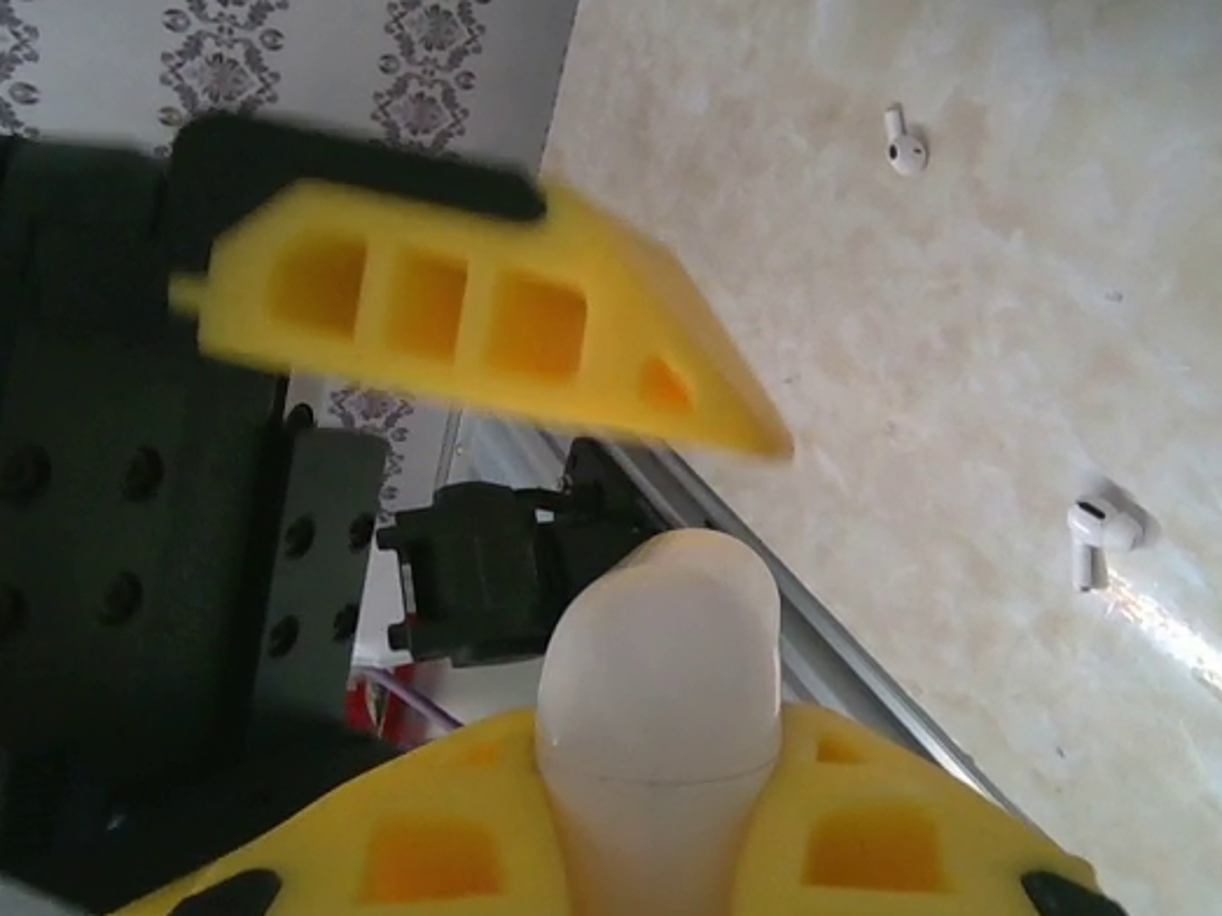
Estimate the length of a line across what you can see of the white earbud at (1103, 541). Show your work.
Actual span ≈ 2.2 cm
Edge pixels: (1072, 544), (1142, 538)
Span in the image = √((1142 - 1072)² + (544 - 538)²) = 70 px
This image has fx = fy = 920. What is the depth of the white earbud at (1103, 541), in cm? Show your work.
Distance = focal length × actual span / span in the image = 920 × 2.2 / 70 = 28.9 cm
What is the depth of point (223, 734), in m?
0.134
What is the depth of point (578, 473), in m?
0.585
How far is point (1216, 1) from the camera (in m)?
0.273
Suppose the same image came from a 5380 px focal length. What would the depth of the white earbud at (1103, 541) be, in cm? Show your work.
Distance = focal length × actual span / span in the image = 5380 × 2.2 / 70 = 169.1 cm
